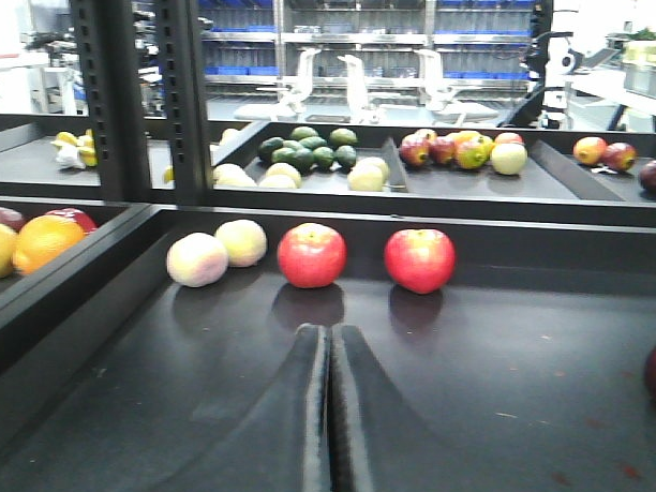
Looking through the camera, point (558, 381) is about 0.575 m away.
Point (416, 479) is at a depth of 0.064 m.
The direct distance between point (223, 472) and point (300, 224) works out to 0.792 m.
